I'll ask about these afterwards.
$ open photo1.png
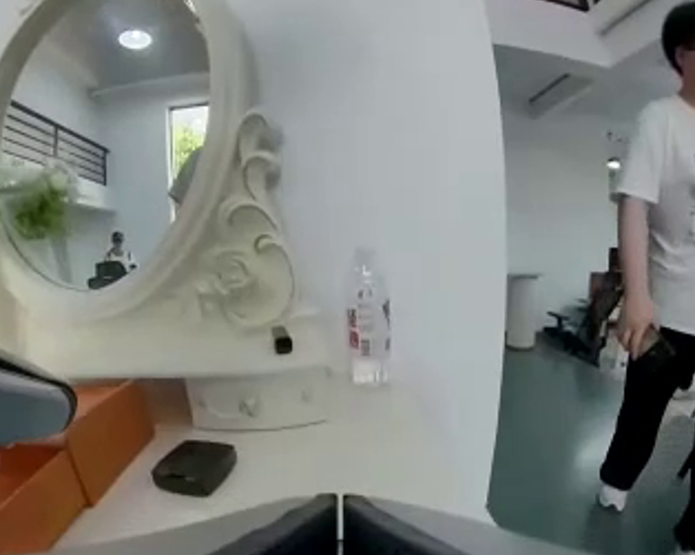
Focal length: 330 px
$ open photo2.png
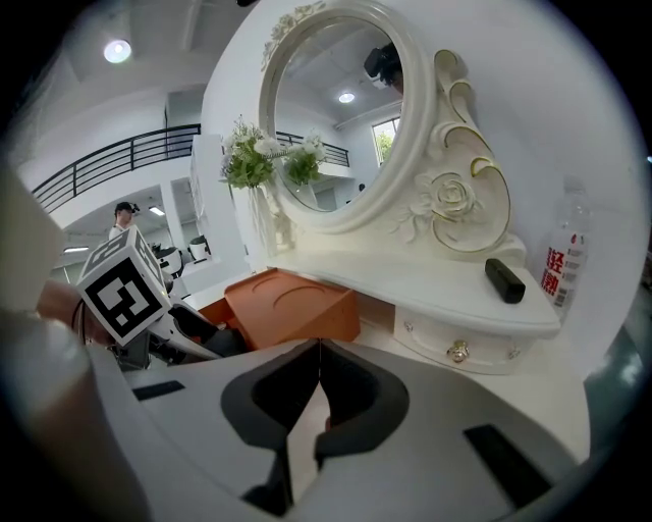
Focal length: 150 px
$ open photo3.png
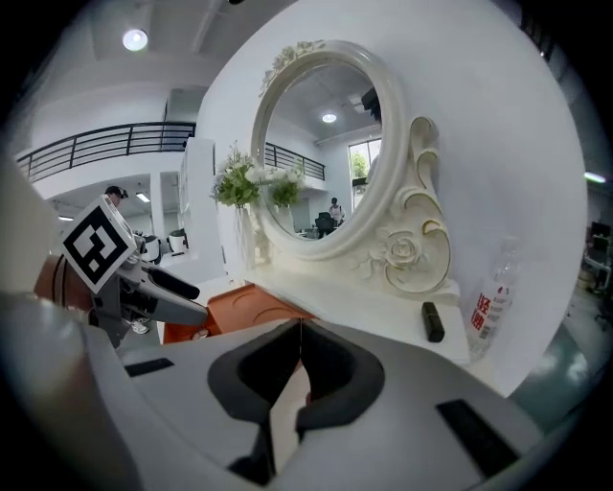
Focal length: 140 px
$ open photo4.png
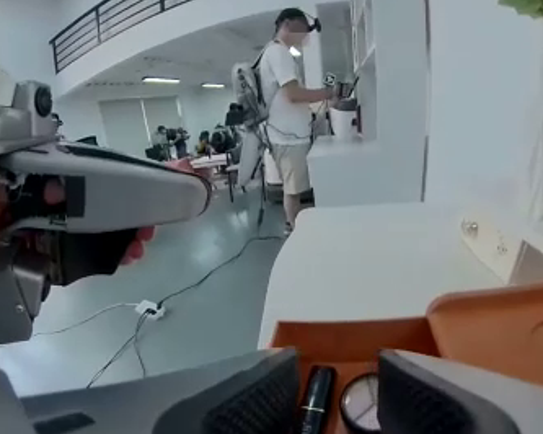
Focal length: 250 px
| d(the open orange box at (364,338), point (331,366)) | 1.7 inches |
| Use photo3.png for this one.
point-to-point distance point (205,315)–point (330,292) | 9.4 inches |
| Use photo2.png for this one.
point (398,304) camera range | 6.1 inches |
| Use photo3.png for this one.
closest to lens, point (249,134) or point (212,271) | point (249,134) |
